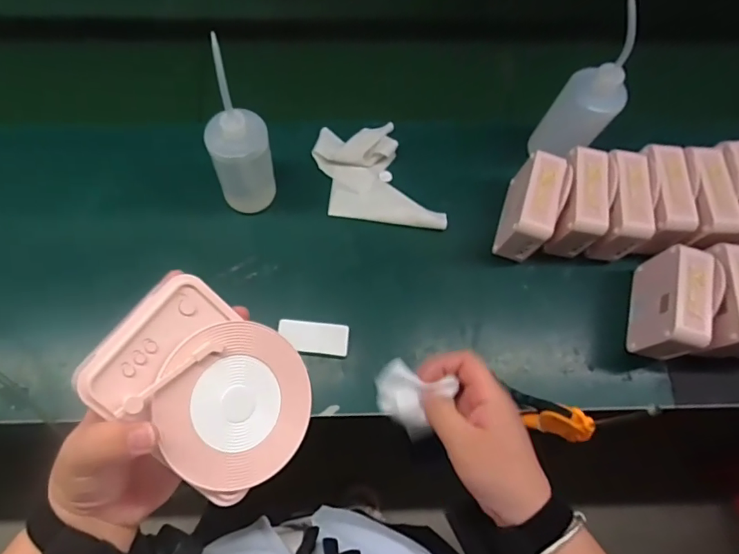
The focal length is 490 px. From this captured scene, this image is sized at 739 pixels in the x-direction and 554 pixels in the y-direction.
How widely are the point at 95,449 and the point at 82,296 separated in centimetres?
50.0

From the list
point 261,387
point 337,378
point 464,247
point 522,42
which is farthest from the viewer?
point 522,42

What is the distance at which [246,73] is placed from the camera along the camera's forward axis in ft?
3.36

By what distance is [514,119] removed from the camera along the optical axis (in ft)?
2.89

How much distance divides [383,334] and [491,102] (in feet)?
1.62

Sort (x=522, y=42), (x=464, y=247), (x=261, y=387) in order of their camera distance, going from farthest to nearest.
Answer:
(x=522, y=42)
(x=464, y=247)
(x=261, y=387)

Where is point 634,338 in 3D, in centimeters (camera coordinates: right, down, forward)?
(33.5, 7.8, 66.1)

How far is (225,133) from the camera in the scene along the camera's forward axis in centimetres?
56.1

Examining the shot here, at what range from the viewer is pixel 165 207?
27.57 inches

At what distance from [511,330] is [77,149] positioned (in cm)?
65.2

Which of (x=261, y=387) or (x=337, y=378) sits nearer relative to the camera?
(x=261, y=387)

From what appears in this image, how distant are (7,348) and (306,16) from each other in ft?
2.54

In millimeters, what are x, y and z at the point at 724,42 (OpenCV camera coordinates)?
(689, -459, 1029)

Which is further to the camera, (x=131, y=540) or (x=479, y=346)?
(x=479, y=346)

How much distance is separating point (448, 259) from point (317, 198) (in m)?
0.20

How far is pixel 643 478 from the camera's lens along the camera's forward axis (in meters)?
1.42

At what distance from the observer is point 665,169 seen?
0.66 metres

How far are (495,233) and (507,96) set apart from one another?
30.3cm

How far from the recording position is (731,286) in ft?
2.02

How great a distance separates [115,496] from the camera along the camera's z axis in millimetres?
295

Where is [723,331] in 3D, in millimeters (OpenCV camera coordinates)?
(405, 63, 606)

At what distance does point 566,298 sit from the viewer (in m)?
0.69

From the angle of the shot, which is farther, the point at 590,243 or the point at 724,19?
the point at 724,19
